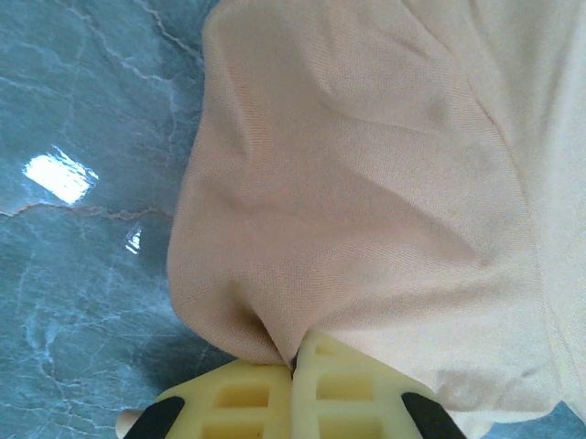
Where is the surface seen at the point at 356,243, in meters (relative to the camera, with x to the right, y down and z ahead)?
(0.018, 0.006, 0.094)

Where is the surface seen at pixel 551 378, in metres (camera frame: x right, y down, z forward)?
(0.101, 0.061, 0.137)

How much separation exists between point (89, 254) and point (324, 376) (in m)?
0.069

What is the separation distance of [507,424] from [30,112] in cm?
20.1

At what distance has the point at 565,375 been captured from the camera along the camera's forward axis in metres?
0.139

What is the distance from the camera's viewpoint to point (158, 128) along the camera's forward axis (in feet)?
0.277

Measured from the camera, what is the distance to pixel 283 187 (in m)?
0.089

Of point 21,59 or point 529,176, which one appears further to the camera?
point 529,176

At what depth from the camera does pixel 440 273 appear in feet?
0.342

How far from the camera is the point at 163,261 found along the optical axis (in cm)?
9.8

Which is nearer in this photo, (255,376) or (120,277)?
(255,376)

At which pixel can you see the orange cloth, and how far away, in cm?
[366,183], 9.2 cm

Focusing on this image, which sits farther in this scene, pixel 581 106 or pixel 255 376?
pixel 581 106

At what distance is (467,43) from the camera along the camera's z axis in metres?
0.087

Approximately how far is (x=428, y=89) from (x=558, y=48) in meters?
0.035

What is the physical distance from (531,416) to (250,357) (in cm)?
13.9

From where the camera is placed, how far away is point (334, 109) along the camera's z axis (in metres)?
0.086

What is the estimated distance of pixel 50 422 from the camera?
115 mm
